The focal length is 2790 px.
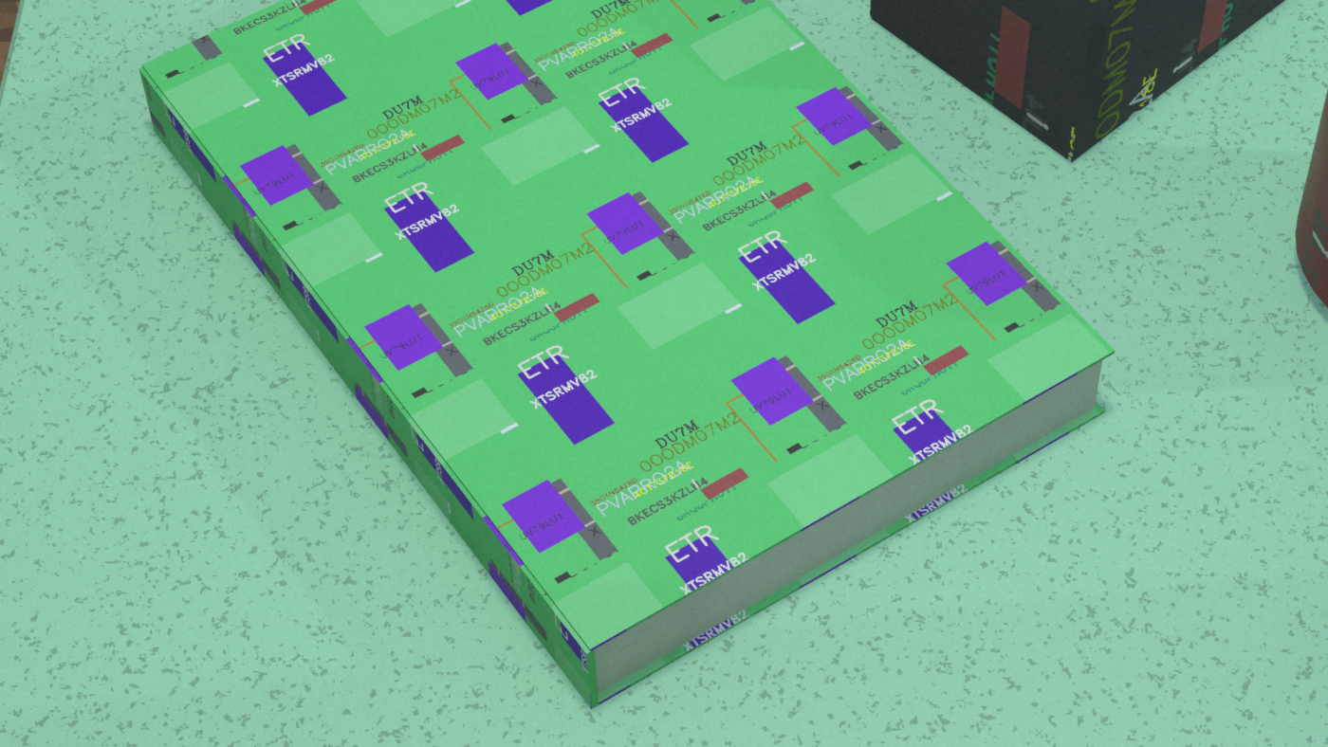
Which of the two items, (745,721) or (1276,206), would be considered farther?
(1276,206)

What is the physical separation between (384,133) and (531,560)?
0.435 feet

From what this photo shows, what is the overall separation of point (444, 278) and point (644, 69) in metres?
0.08

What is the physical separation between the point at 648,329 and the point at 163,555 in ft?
0.40

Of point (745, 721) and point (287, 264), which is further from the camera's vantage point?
point (287, 264)

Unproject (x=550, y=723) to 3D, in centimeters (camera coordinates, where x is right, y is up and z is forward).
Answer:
(-2.5, -7.6, 60.6)

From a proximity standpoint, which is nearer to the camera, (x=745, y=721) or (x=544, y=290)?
(x=745, y=721)

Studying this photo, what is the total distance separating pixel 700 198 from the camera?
0.67m

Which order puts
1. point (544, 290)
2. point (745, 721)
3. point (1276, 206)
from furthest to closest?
point (1276, 206)
point (544, 290)
point (745, 721)

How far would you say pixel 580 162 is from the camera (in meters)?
0.67

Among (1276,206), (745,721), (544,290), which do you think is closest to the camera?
(745,721)

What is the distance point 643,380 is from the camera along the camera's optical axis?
2.076ft

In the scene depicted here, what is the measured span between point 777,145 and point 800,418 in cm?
8.3

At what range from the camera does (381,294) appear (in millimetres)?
650

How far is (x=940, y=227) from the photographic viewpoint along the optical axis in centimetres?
65.9

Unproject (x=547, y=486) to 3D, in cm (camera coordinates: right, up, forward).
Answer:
(-2.6, -2.5, 61.5)

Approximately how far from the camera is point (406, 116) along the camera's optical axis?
0.69m

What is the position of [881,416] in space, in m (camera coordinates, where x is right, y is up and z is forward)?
(0.049, -0.010, 0.625)

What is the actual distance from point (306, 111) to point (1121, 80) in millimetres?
202

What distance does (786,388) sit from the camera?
631mm

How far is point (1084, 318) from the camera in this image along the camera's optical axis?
2.202 feet

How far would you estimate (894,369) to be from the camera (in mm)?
633
